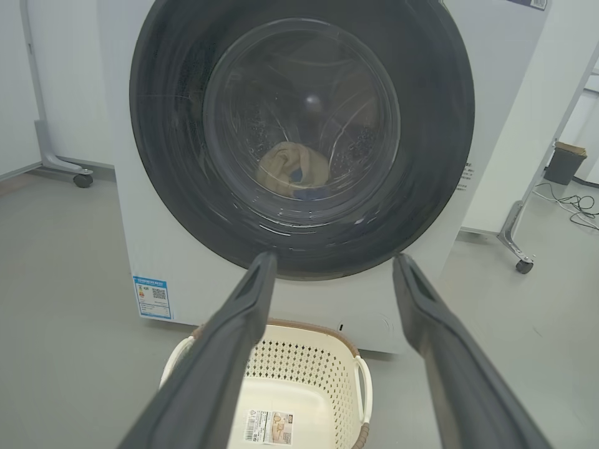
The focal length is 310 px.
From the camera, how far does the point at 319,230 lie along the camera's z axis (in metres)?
0.51

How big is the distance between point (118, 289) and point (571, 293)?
1452 millimetres

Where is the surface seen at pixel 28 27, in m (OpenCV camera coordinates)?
(-0.854, -0.621, 0.971)

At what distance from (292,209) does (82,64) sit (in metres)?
0.97

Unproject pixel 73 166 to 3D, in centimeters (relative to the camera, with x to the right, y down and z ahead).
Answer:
(-83.9, -21.6, 118.9)

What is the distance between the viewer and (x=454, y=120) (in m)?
0.38

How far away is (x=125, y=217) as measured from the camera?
0.55 meters

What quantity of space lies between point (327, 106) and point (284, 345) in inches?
16.67

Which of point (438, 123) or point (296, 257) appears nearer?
point (438, 123)

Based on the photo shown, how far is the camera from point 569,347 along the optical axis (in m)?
0.75

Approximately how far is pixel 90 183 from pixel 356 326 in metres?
1.16

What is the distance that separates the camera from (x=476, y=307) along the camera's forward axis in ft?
2.80

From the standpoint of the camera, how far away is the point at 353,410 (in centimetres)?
44.6

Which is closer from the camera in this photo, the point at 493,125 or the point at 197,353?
the point at 197,353

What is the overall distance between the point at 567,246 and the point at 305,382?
5.137 ft

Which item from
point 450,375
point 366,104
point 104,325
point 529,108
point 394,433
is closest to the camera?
point 450,375

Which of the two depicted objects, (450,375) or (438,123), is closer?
(450,375)

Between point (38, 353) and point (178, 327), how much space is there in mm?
243

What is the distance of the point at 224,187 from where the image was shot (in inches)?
20.04

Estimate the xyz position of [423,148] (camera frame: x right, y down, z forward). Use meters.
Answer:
(0.175, -0.107, 0.408)

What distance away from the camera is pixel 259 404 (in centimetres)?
54.4

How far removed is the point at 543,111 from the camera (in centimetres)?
96.3

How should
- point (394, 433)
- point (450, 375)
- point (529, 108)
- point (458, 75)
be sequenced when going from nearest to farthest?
point (450, 375) < point (458, 75) < point (394, 433) < point (529, 108)
